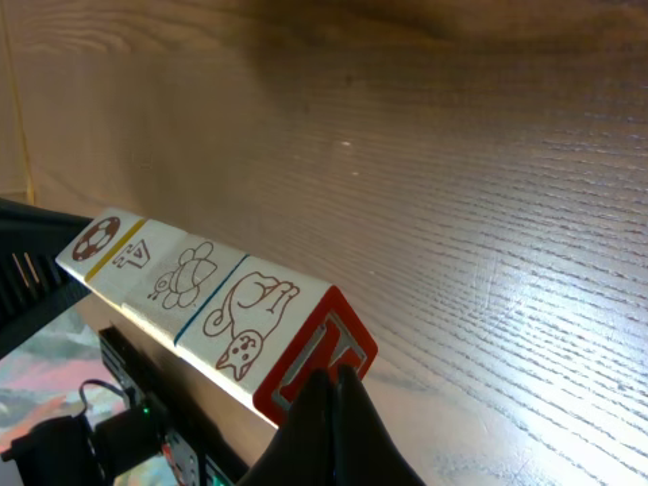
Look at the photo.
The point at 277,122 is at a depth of 284 millimeters.
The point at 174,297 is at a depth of 120 millimeters.
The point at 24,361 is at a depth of 919 millimeters.
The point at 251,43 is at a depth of 285 millimeters.
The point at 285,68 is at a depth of 267 millimeters.
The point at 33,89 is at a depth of 684 millimeters.
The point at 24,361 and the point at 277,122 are 937 millimeters apart.
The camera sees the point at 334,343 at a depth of 104 millimeters.
